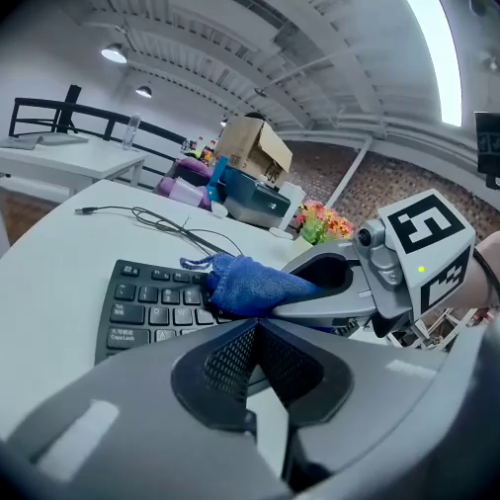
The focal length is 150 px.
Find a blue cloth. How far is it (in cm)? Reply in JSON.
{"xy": [247, 289], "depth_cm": 12.4}
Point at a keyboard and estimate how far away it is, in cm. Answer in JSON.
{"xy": [150, 302], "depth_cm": 10.2}
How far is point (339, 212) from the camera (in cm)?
215.2
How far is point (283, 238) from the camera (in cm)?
58.2
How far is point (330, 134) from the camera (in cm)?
236.1
